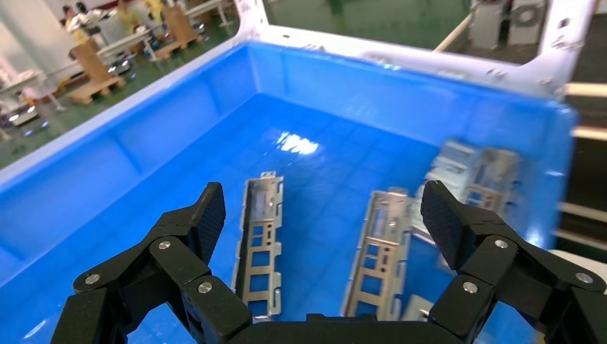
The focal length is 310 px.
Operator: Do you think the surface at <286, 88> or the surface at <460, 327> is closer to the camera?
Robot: the surface at <460, 327>
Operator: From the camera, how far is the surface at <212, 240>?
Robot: 13.5 cm
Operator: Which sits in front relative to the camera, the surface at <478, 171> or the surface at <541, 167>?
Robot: the surface at <541, 167>
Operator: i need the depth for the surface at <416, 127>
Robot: 32.7 cm
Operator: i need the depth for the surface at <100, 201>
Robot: 30.7 cm
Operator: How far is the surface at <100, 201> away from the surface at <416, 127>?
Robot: 33.0 cm
